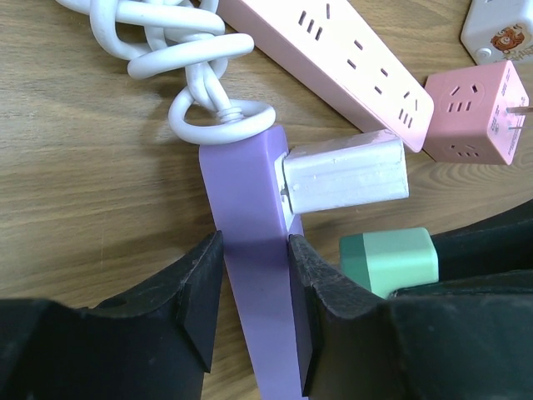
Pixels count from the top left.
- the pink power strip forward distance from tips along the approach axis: 3.8 inches.
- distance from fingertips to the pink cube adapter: 7.6 inches.
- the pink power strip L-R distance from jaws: Right: 1.7 inches.
